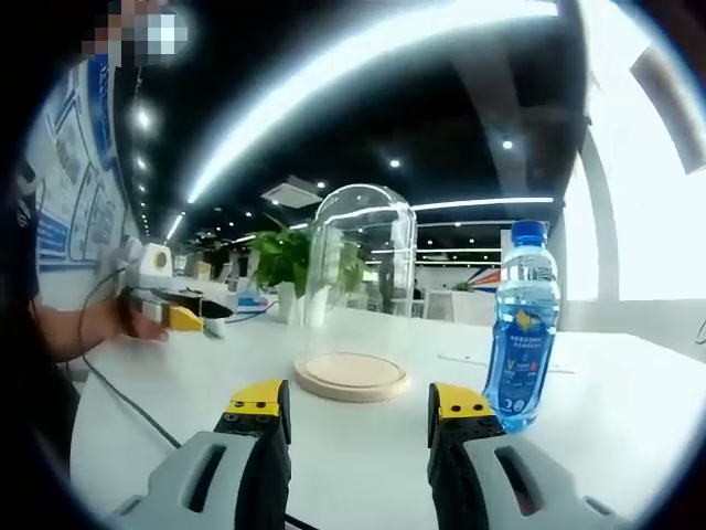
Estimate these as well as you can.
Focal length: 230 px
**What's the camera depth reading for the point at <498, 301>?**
The point at <498, 301> is at a depth of 19 centimeters.

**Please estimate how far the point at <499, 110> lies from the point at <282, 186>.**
Measured in 3D, the distance from the point at <499, 110> to the point at <282, 186> is 340 centimeters.

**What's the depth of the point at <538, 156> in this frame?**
In camera coordinates, the point at <538, 156> has a depth of 221 centimeters.

